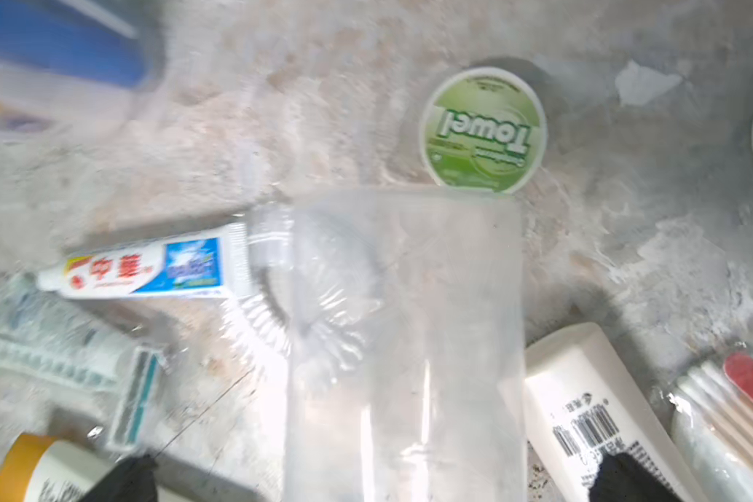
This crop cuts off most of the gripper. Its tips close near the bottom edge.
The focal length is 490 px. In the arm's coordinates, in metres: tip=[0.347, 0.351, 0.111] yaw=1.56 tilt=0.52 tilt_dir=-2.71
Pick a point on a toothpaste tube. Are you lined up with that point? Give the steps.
Toothpaste tube: at (199, 264)
Going straight down, the gripper lands at: (431, 338)
Error right in the picture ~ -0.097 m
Error up in the picture ~ 0.027 m
Picture right, in the arm's axes = (cos(yaw), sin(yaw)) = (cos(1.56), sin(1.56)) = (0.011, 1.000)
Picture up, in the arm's axes = (-sin(yaw), cos(yaw)) = (-1.000, 0.011)
Move = error right * picture right + error up * picture up = -0.097 * (0.011, 1.000) + 0.027 * (-1.000, 0.011) = (-0.028, -0.097) m
Goal = tip + move = (0.347, 0.351) + (-0.028, -0.097) = (0.319, 0.254) m
Length of the move = sqrt((-0.028)**2 + (-0.097)**2) = 0.101 m
Lined up (within 0.02 m)? 0.101 >= 0.02, so no
